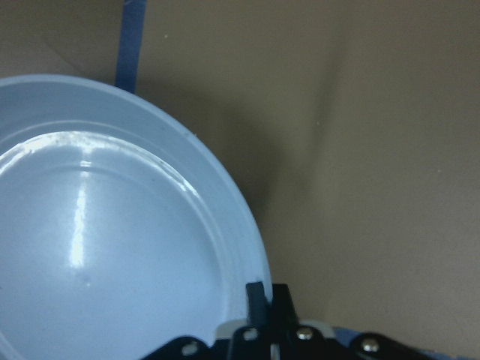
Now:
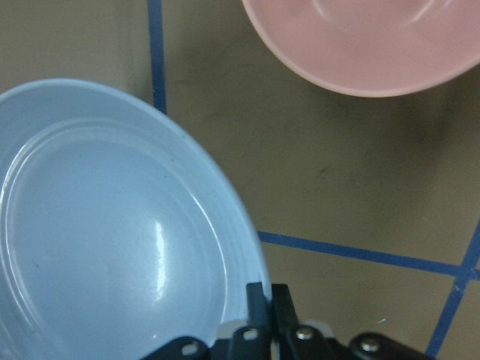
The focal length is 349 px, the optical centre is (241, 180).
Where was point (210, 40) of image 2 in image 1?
out of view
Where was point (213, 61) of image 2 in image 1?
out of view
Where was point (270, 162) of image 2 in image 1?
out of view
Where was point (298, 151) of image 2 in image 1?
out of view
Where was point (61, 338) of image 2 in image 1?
out of view
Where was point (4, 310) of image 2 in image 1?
out of view
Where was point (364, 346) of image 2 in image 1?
on the gripper
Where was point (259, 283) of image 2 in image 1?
on the gripper
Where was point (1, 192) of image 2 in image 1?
out of view
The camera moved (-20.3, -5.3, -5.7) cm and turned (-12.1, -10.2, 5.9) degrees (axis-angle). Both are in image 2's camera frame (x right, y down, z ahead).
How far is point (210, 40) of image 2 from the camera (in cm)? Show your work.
In image 1: out of view, so can't triangulate
Depth by eye ≈ 23.3 cm
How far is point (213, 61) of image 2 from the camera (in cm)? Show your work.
In image 1: out of view, so can't triangulate
Depth by eye ≈ 23.9 cm
